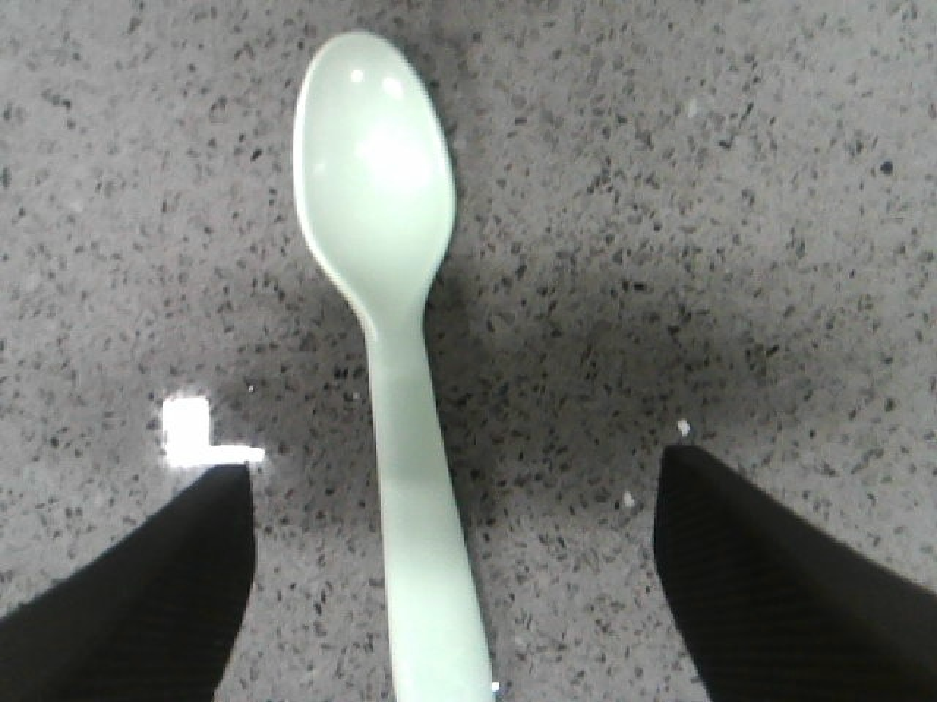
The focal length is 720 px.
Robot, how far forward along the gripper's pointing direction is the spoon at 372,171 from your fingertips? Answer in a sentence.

Looking down the gripper's axis, the fingertips are behind the spoon at 372,171 by 0.046 m.

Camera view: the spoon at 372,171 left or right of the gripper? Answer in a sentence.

The lateral correction needed for the spoon at 372,171 is to the left.

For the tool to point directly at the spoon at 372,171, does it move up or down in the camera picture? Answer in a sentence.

Per the wrist feed, pointing the jaws at the spoon at 372,171 needs a move up.

